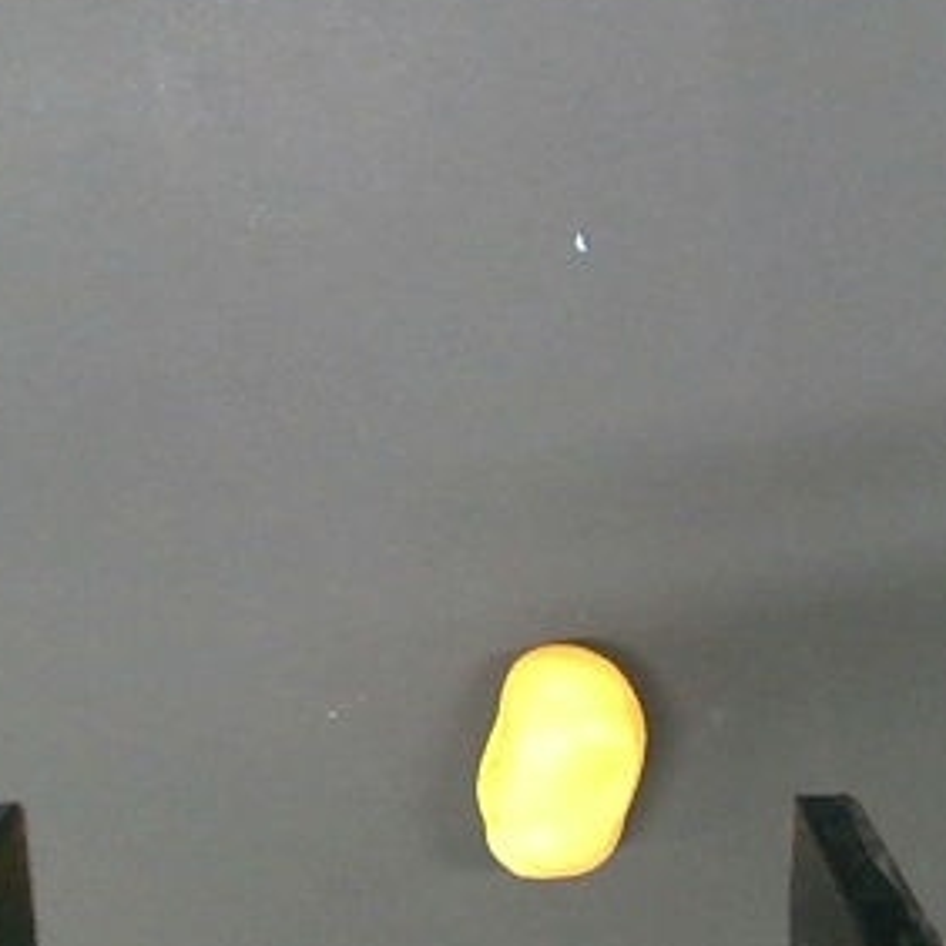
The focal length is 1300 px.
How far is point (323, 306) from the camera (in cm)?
52.0
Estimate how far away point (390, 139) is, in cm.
51.0
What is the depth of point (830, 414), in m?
0.52
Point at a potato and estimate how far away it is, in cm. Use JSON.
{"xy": [558, 759], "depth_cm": 49.1}
